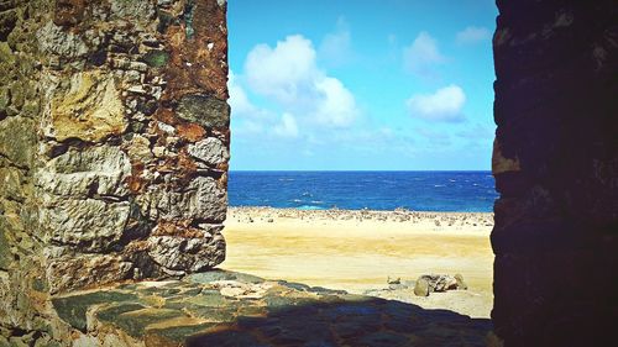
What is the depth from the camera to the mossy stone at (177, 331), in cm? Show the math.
Edges: (147, 334), (215, 325)
Actual size parallel to the image plane ~ 38.9 cm
Apparent size = sqrt((215 - 147)**2 + (334 - 325)**2) = 69 px
Focal length ~ 470 px
Depth = focal length * actual size / apparent size = 470 * 38.9 / 69 = 265.0 cm
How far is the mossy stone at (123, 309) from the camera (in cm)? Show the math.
Edges: (99, 319), (137, 303)
Actual size parallel to the image plane ~ 27.2 cm
Apparent size = sqrt((137 - 99)**2 + (319 - 303)**2) = 41 px
Depth = focal length * actual size / apparent size = 470 * 27.2 / 41 = 311.8 cm
